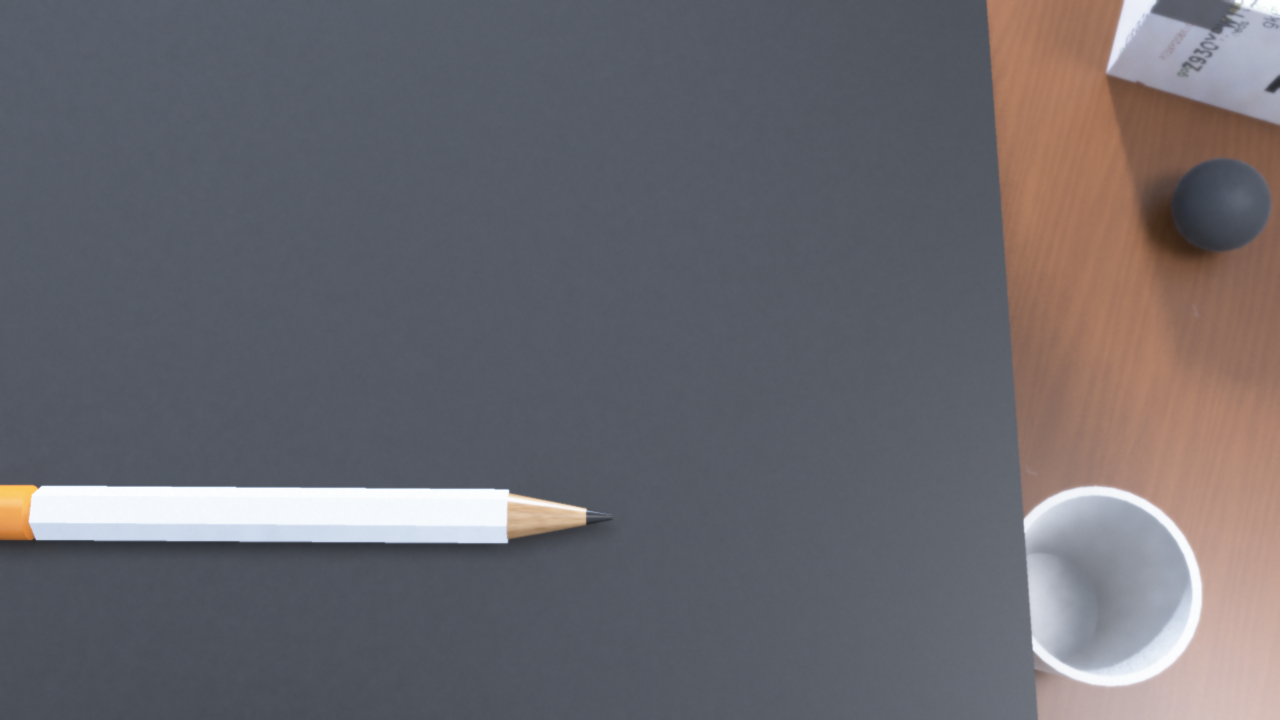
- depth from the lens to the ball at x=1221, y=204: 0.62 m
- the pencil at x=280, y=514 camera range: 0.21 m
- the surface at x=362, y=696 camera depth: 0.21 m
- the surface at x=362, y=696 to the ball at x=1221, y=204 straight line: 0.51 m
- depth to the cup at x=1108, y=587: 0.60 m
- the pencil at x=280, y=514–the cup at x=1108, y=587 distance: 0.46 m
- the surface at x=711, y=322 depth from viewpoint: 0.23 m
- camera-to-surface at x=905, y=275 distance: 0.23 m
